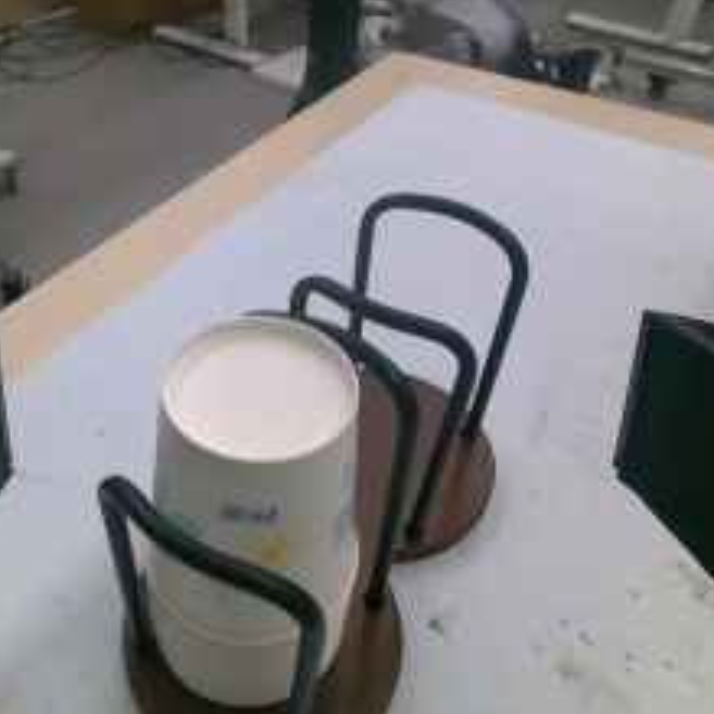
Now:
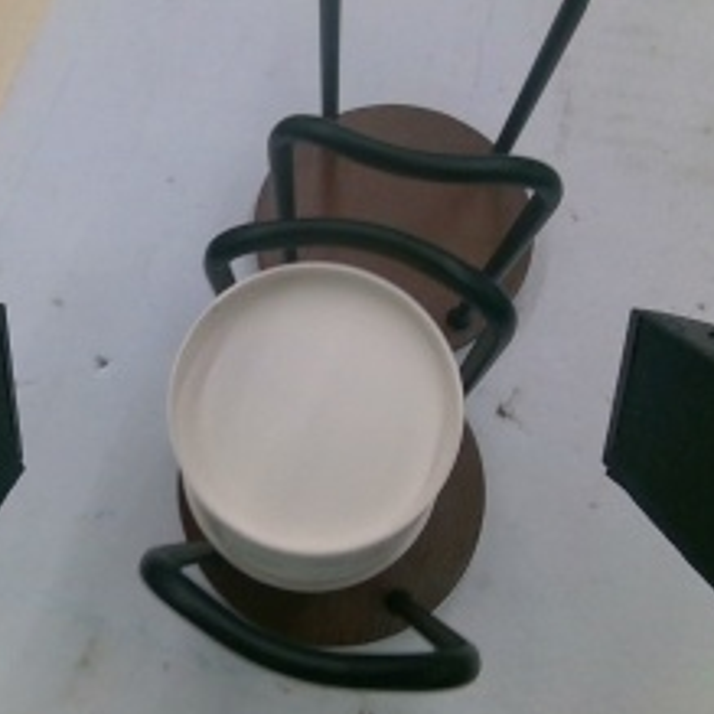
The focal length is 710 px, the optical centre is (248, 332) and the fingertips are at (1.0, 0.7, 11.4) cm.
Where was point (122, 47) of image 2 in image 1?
[220, 293]
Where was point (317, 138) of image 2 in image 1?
[329, 293]
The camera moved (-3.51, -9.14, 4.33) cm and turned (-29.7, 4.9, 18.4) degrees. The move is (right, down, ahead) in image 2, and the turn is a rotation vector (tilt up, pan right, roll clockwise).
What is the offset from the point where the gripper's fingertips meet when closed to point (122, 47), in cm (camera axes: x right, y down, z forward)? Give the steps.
In image 1: (220, 293)
Lens distortion: small
Corrected for the turn = (220, 293) rotated by (29.7, -4.9, -18.4) degrees = (67, -96)
Shift in y = -96 - 47 = -143 px
Pixels from centre = -96 - 332 = -428 px
Depth = (focal length × move down - pixels from centre × move ahead) / shift = (710 × (-9.14) - (-428) × 4.33) / (-143) = (-6489.4 - (-1853.24)) / (-143) = -4636.16 / (-143) = 32.4 cm
Right of the camera = (x - centre x) × depth / focal length = (122 - 248) × 32.4 / 710 = -5.7 cm
Down from the camera = (y - centre y) × depth / focal length = (47 - 332) × 32.4 / 710 = -13.0 cm
From the fingertips = (right, down, depth) - fingertips = (-5.7, -13.0, 32.4) - (1.0, 0.7, 11.4) = (-6.7, -13.7, 21.0) cm
Would the fingertips close on that exact spot? no
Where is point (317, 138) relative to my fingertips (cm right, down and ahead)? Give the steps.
In image 1: (329, 293)
Lens distortion: small
Corrected for the turn = (329, 293) rotated by (29.7, -4.9, -18.4) degrees = (190, -138)
Shift in y = -138 - 138 = -276 px
Pixels from centre = -138 - 332 = -470 px
Depth = (focal length × move down - pixels from centre × move ahead) / shift = (710 × (-9.14) - (-470) × 4.33) / (-276) = (-6489.4 - (-2035.1)) / (-276) = -4454.3 / (-276) = 16.1 cm
Right of the camera = (x - centre x) × depth / focal length = (317 - 248) × 16.1 / 710 = 1.6 cm
Down from the camera = (y - centre y) × depth / focal length = (138 - 332) × 16.1 / 710 = -4.4 cm
From the fingertips = (right, down, depth) - fingertips = (1.6, -4.4, 16.1) - (1.0, 0.7, 11.4) = (0.6, -5.1, 4.7) cm
Would the fingertips close on that exact spot? no
